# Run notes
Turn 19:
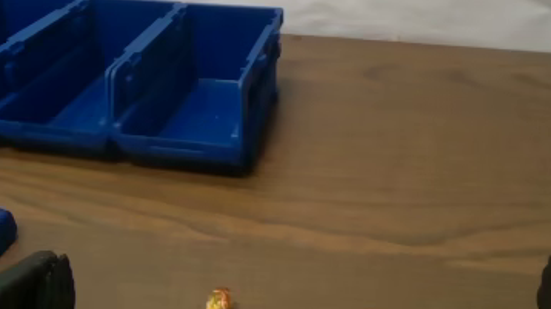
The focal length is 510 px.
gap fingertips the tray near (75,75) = 43.7 cm
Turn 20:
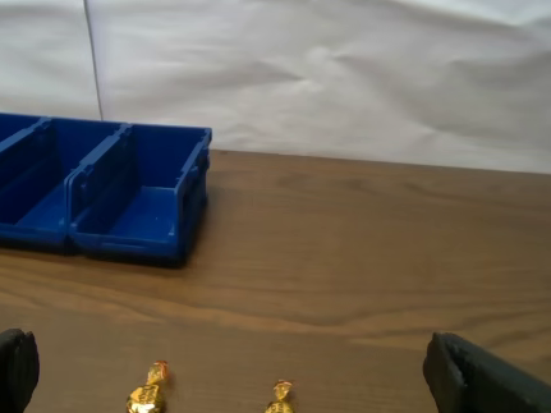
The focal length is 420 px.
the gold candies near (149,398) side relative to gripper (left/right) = left
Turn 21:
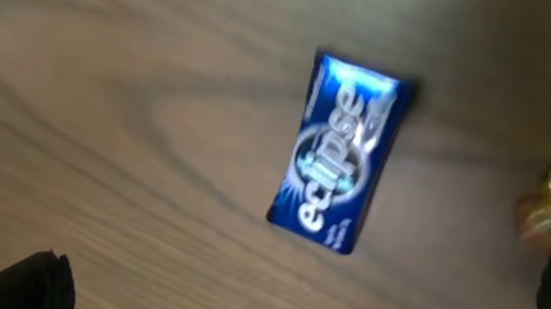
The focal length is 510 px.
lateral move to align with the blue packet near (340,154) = right 0.9 cm
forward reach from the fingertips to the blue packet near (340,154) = 8.4 cm
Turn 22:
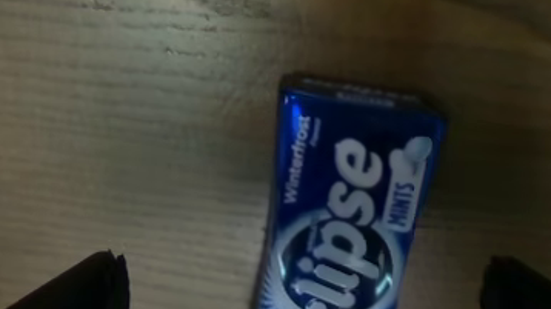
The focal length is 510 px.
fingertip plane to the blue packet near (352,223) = 1.4 cm
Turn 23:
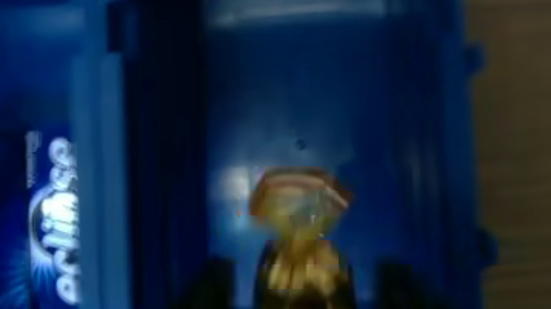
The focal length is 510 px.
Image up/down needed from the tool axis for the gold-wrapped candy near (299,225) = up
